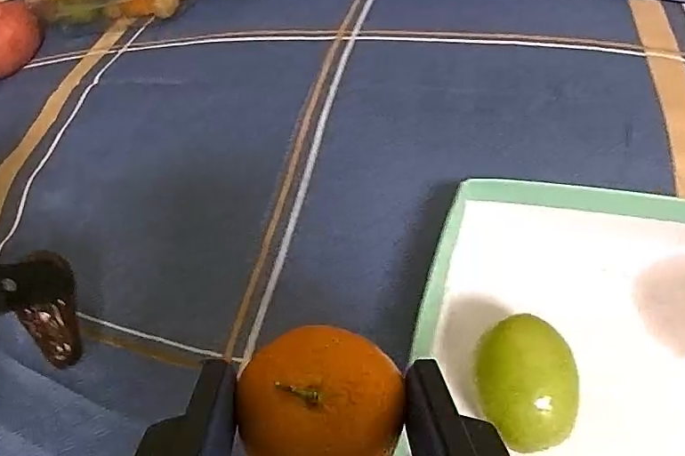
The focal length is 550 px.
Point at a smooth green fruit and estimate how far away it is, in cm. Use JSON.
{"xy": [527, 380], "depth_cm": 17.0}
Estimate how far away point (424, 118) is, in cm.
29.4
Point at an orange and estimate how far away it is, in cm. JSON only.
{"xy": [319, 404], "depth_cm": 10.9}
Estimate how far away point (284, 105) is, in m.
0.327
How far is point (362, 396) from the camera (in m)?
0.110
